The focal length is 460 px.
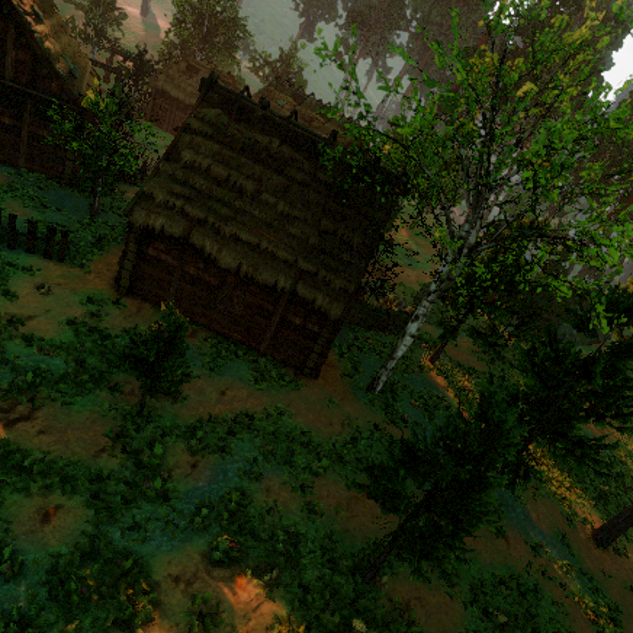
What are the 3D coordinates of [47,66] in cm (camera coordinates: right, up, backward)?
(-1194, 1103, -2267)

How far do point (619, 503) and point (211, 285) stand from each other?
2291 cm

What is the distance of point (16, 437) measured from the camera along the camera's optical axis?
11075 millimetres

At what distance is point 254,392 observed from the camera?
16326mm

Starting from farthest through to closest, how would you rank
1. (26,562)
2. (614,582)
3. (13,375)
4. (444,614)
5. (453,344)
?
(453,344) > (614,582) > (13,375) > (444,614) > (26,562)

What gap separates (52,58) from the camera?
2349 centimetres

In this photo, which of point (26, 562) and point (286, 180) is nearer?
point (26, 562)

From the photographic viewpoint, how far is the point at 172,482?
38.5ft

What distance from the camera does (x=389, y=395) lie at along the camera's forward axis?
1978 centimetres

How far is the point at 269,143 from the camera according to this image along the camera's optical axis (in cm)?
1852

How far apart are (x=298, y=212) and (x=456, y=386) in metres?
12.5

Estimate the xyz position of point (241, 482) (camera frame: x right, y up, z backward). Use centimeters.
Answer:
(-205, -463, -1258)

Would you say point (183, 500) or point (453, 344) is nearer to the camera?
point (183, 500)

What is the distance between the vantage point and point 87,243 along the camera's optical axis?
2081 cm

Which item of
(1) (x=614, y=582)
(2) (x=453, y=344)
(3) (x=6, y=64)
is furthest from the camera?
(2) (x=453, y=344)

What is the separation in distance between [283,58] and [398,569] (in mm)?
66969

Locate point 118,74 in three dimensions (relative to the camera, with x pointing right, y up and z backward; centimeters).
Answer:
(-1557, 1891, -3988)

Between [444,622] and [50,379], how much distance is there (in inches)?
490

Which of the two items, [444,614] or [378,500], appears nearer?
[378,500]

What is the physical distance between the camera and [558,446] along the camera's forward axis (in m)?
13.4

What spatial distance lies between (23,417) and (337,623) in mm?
9104

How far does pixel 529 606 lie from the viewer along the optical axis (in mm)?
12545

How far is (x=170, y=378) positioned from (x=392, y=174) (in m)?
12.0
